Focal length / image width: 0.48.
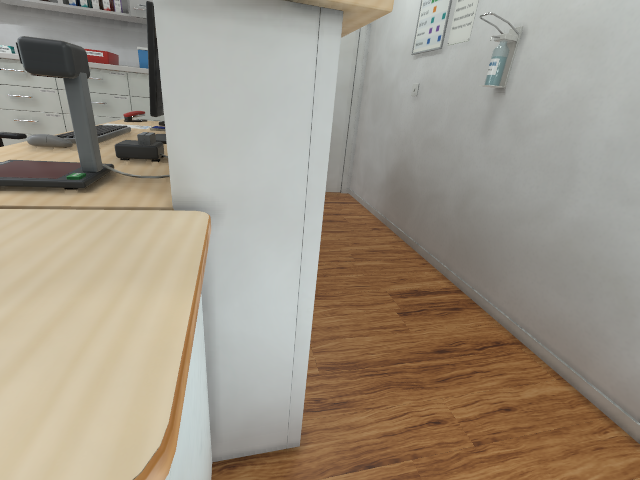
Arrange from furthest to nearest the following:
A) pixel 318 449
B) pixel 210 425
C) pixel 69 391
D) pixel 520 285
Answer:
pixel 520 285 > pixel 318 449 > pixel 210 425 > pixel 69 391

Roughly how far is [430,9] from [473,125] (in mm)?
991

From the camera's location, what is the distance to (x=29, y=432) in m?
0.194

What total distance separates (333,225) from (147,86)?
69.84 inches

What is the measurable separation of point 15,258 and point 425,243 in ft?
7.216

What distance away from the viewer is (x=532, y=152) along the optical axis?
145.0cm

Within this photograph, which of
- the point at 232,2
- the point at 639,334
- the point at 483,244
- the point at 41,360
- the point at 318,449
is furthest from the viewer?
the point at 483,244

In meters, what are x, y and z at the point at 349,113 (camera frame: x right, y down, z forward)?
(0.314, -1.347, 3.403)

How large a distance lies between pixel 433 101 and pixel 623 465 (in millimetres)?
2019

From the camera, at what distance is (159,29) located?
1.576 feet

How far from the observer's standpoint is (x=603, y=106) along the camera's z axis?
1.169 meters

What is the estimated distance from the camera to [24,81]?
7.264ft

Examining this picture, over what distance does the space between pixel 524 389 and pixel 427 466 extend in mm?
575

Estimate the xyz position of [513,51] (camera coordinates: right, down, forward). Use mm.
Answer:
(924, -900, 1526)

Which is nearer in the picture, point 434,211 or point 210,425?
point 210,425

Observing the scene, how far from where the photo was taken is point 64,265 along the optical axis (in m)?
0.369

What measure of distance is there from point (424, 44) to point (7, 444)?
8.839 feet

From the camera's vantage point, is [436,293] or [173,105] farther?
[436,293]

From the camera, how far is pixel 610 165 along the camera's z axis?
1150 millimetres

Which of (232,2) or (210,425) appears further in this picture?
(210,425)

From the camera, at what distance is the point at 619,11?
3.664ft

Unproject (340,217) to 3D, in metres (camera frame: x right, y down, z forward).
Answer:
(0.188, -0.207, 2.936)

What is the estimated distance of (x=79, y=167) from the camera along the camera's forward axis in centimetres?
71.0
